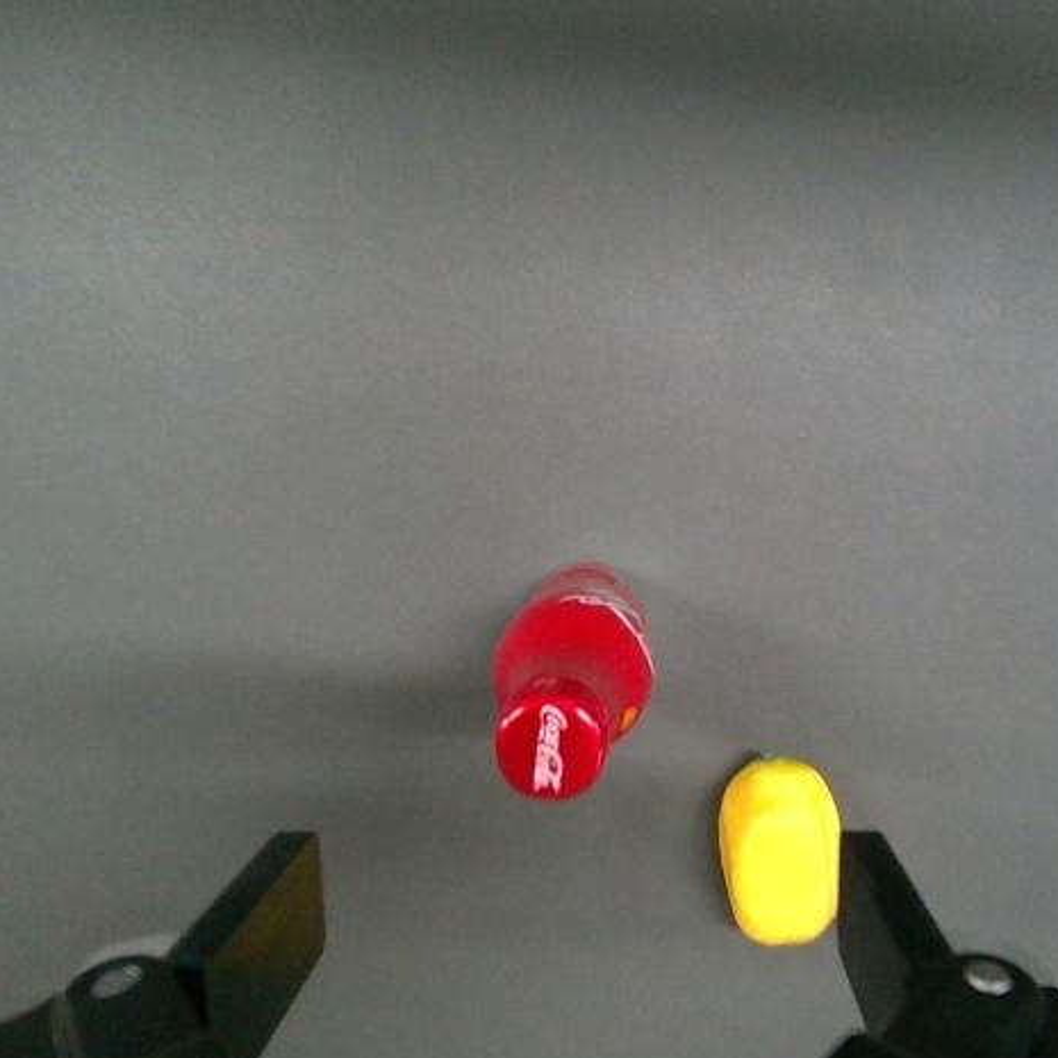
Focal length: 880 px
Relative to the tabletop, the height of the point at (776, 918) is 43 mm.
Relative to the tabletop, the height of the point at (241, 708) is 0 mm.
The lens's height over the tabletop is 386 mm.
